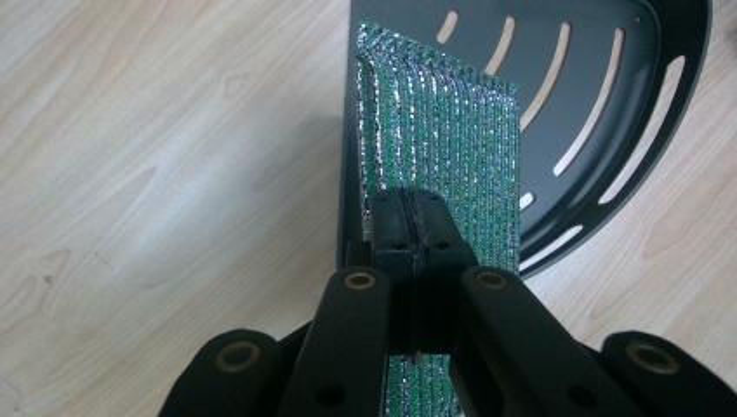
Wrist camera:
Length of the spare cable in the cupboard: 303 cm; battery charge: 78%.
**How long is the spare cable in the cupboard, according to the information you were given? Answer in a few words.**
303 cm

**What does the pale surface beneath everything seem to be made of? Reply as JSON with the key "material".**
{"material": "wood or wood-effect laminate"}

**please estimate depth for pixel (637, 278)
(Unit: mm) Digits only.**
264

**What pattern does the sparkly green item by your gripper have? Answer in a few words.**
Glittery green and silver stripes

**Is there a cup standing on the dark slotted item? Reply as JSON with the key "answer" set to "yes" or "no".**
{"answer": "no"}

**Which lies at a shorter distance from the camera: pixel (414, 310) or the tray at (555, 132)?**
pixel (414, 310)

